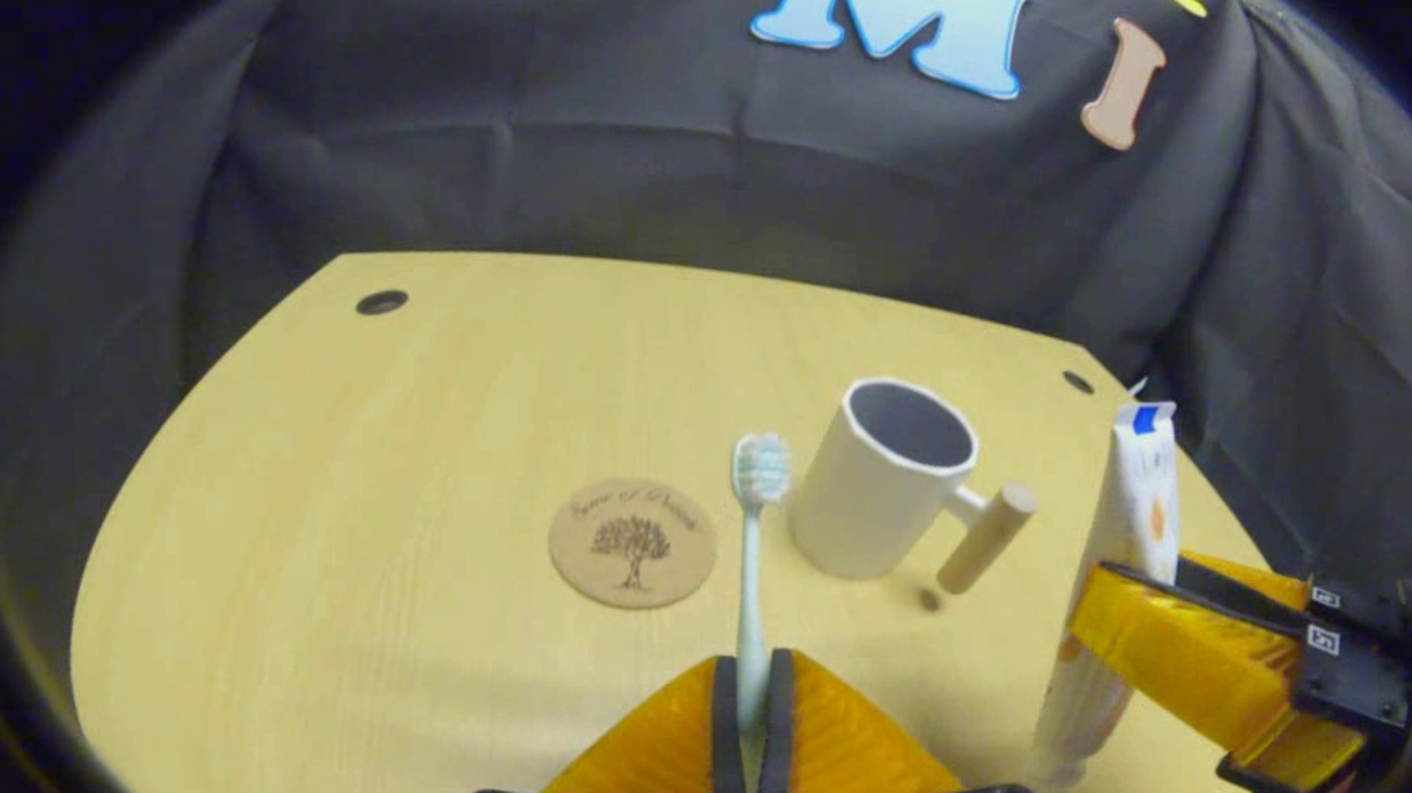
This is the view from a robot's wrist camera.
If the true camera distance of the toothpaste were mistakenly recorded as the distance of the cup, would the recorded value for the cup be too high or too low?
Answer: too low
To centre the toothpaste in the frame, would a left or right pan of the camera help?
Answer: right
Viewing this photo the right way up, on which side of the toothpaste does the cup appear: left or right?
Answer: left
To touch the toothpaste, would the camera have to travel farther than the cup is from it?
Answer: no
